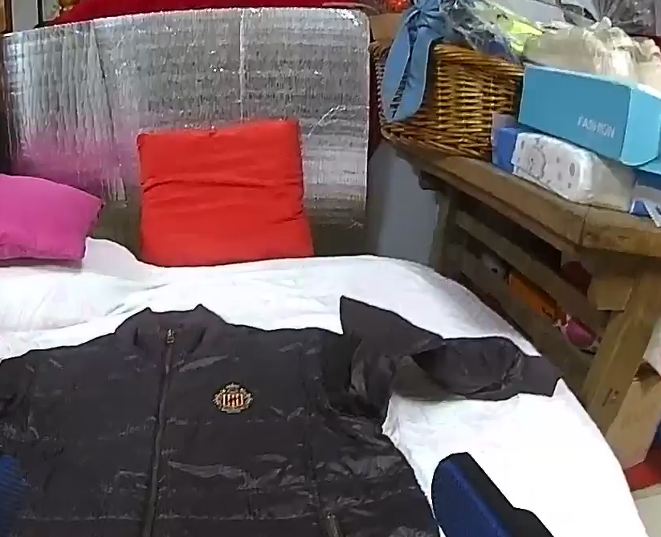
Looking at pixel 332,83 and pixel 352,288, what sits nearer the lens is pixel 352,288.
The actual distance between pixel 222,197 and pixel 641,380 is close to 102.1cm.
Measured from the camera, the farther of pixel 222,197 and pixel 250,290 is pixel 222,197.
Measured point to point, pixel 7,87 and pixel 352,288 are 99.2cm apart.
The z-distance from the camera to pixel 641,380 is 88.3cm.
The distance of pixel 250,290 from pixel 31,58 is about 82.7cm.
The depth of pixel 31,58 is 99.7cm.
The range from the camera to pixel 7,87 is 100.9cm.
